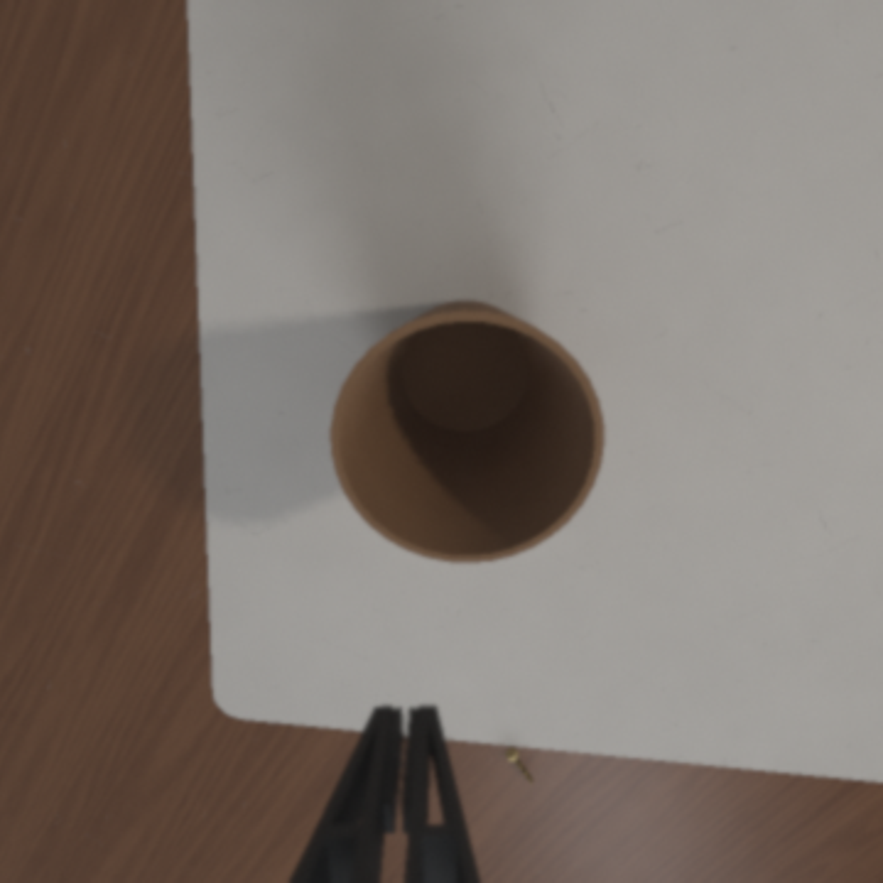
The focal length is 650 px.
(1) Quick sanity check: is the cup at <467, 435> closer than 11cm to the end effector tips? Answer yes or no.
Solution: No
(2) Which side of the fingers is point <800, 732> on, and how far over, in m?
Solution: Right: 0.203m
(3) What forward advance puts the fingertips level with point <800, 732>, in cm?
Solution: 19.7cm
